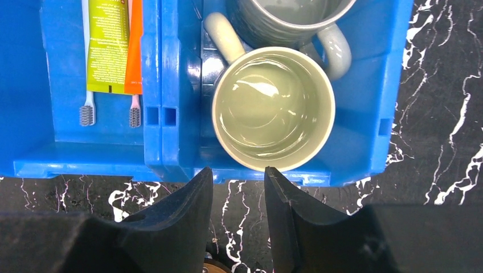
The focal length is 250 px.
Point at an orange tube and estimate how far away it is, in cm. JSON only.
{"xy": [133, 82], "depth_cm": 23.6}
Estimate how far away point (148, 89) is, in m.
0.149
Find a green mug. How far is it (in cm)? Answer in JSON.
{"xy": [274, 106], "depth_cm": 21.9}
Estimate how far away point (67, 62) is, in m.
0.243
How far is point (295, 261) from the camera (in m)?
0.070
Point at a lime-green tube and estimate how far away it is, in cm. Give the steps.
Pixel: (107, 11)
Edges: (89, 46), (127, 47)
Size in pixels = sqrt((127 - 89)^2 + (47 - 46)^2) = 38 px
Physical size ≈ 3.5 cm
Distance from the camera = focal length * physical size / size in pixels = 250 * 3.5 / 38 = 23.0 cm
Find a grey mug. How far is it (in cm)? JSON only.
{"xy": [274, 23], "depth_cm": 16.9}
